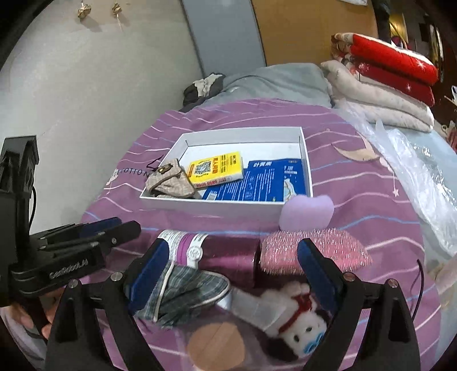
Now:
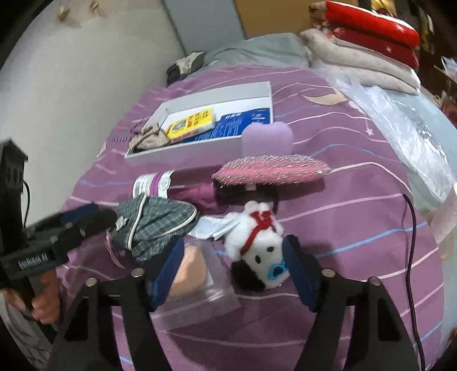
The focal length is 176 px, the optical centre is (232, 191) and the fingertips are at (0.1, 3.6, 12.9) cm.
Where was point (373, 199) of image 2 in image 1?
[396, 272]
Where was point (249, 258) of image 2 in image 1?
[288, 337]
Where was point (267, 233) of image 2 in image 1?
[307, 314]
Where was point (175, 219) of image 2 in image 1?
[207, 294]
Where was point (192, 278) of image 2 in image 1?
[228, 360]
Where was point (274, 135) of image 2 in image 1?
[317, 211]
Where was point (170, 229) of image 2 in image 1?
[200, 302]
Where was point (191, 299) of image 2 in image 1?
out of view
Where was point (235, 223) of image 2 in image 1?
[276, 305]
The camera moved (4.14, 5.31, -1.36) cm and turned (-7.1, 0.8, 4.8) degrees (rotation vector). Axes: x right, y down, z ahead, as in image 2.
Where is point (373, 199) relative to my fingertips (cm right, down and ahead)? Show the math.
In image 1: (396, 272)
Lens distortion: too large to triangulate
Estimated depth ≈ 14.0 cm
Right of the camera ≈ 14.8 cm
Down from the camera ≈ 0.8 cm
From the fingertips = (right, down, depth) - fingertips = (14.8, 0.8, 14.0) - (0.1, 3.6, 12.9) = (14.7, -2.8, 1.1) cm
Would the fingertips close on that exact spot? no
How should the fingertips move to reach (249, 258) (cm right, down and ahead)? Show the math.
In image 1: (288, 337)
Lens distortion: too large to triangulate
Estimated depth ≈ 13.1 cm
Right of the camera ≈ 1.3 cm
Down from the camera ≈ 5.3 cm
From the fingertips = (right, down, depth) - fingertips = (1.3, 5.3, 13.1) - (0.1, 3.6, 12.9) = (1.2, 1.7, 0.2) cm
Would the fingertips close on that exact spot? maybe
